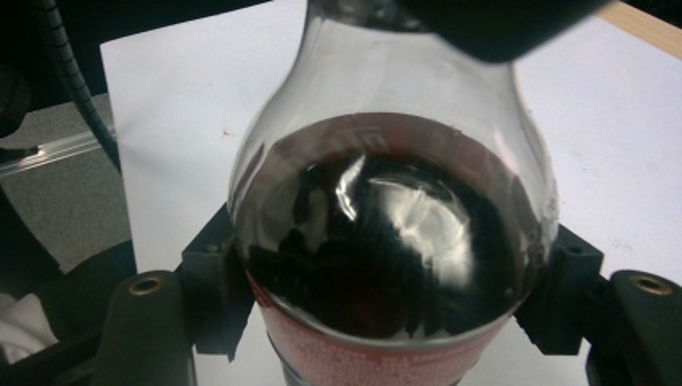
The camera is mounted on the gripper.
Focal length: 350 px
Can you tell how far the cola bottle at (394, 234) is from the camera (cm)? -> 6.2 centimetres, roughly.
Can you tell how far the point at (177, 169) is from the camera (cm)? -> 26.7 centimetres, roughly.
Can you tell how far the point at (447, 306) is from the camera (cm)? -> 6.1 centimetres, roughly.
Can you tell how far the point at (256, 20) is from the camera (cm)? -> 39.4 centimetres, roughly.
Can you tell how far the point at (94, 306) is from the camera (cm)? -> 29.9 centimetres, roughly.
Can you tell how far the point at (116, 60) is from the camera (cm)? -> 35.6 centimetres, roughly.
